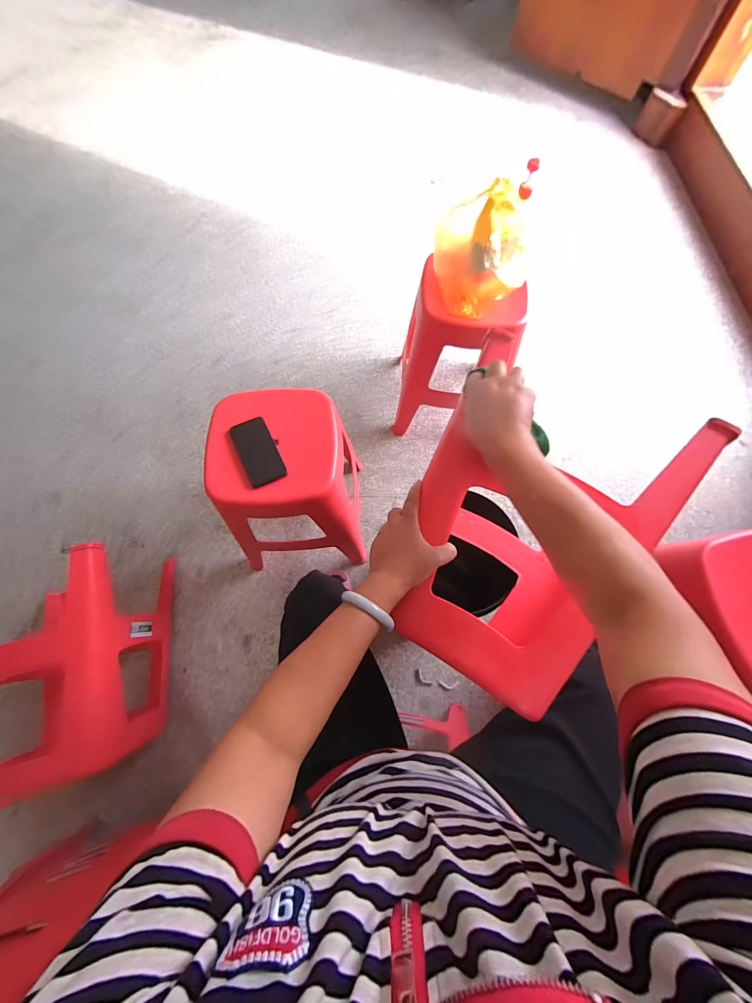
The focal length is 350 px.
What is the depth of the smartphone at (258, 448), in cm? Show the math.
Edges: (244, 421), (271, 483)
Real span across the line of sight ≈ 14.5 cm
Span in the image = √((271 − 244)² + (483 − 421)²) = 68 px
Depth = focal length × real span / span in the image = 350 × 14.5 / 68 = 74.6 cm
